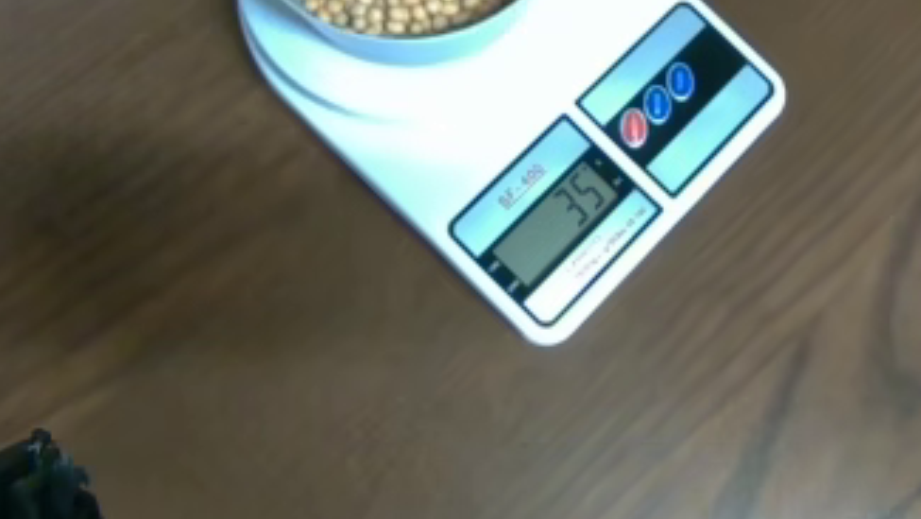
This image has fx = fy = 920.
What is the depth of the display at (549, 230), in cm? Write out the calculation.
Physical size: about 5.2 cm
Edges: (511, 269), (603, 177)
Apparent size = sqrt((603 - 511)^2 + (269 - 177)^2) = 130 px
Depth = focal length * physical size / apparent size = 920 * 5.2 / 130 = 36.8 cm
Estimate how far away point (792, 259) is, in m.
0.378
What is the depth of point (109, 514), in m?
0.335
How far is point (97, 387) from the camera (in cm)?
35.0
